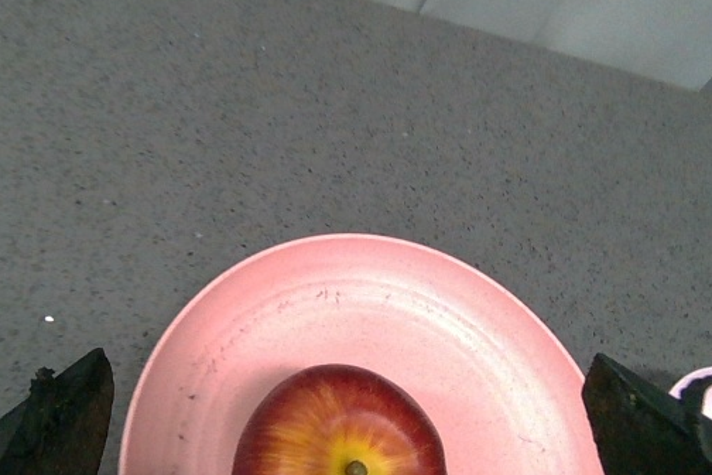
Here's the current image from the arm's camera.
what sideways move puts the gripper in line with the plate at pixel (x=393, y=307)?
1: right 4.4 cm 2: left 4.4 cm
Answer: 1
How far in front of the tool tip does the plate at pixel (x=393, y=307) sit along the approach axis, ignoring sideways offset?
1: 16.7 cm 2: 10.5 cm
Answer: 1
